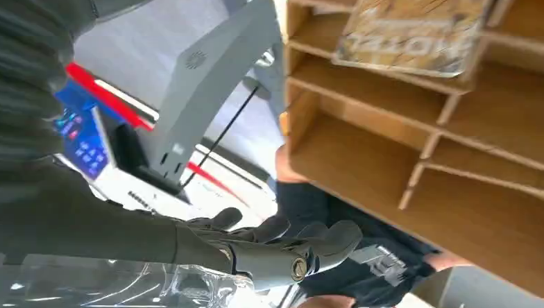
> depth of the point at (185, 145)
(Unit: feet) A rough figure will do.
4
> Which is the closer of the two, the point at (368, 135) or the point at (368, 32)?
point at (368, 32)
> Which is farther away in this picture, the point at (528, 12) or the point at (222, 41)?
point at (222, 41)
> Give me the range from the camera to the point at (182, 107). (Unit: feet) A rough figure will do.
4
> For the log: distance between the point at (185, 145) and the point at (528, 12) in feet? A rough figure will do.
4
> Quick one: depth of the point at (132, 133) in feet? A rough figure will do.
4
> What's the 3D distance the point at (132, 133) to the point at (222, 41) in feet? A rough figure will do.
2
